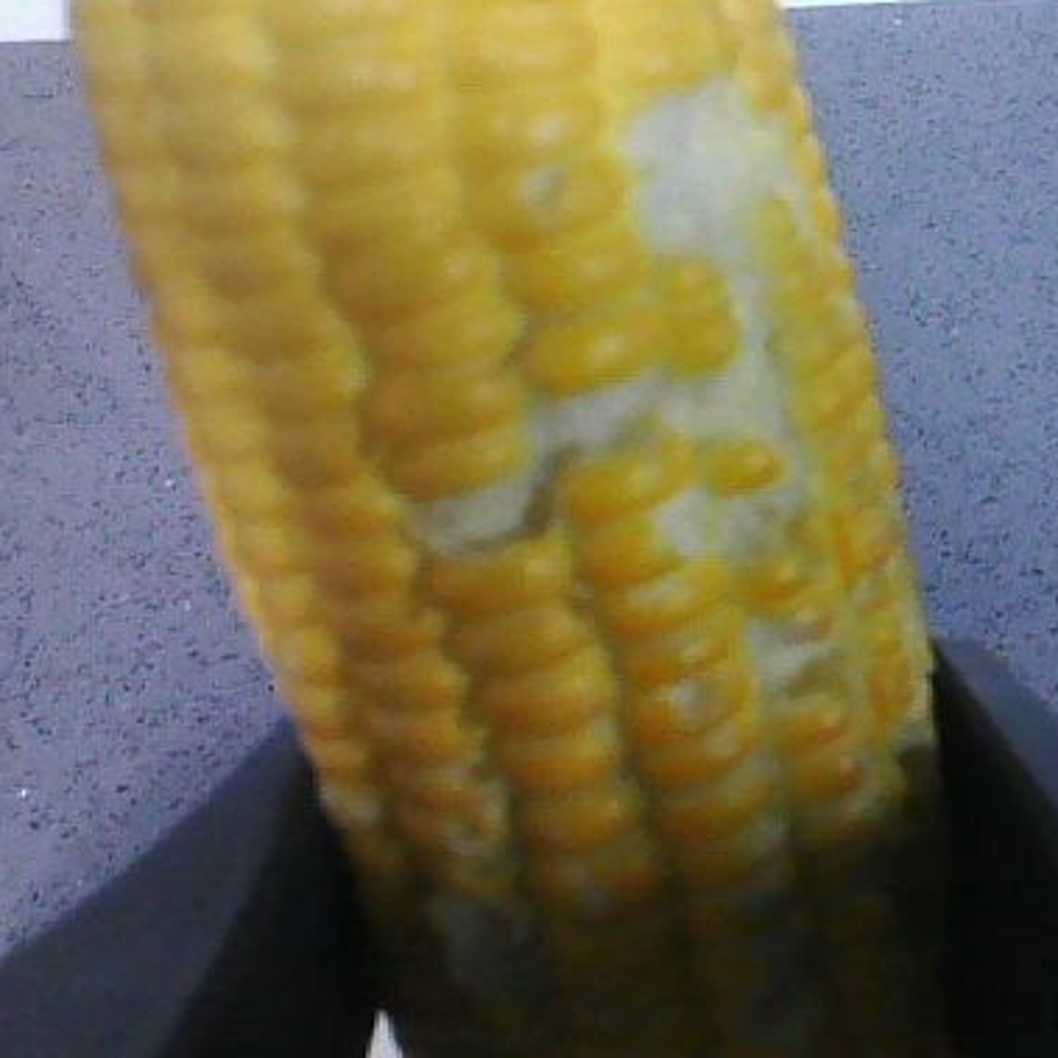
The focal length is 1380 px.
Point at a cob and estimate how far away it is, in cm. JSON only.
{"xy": [464, 160], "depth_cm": 7.4}
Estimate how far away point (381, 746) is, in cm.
8.5
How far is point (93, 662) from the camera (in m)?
0.420
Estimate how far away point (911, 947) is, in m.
0.072
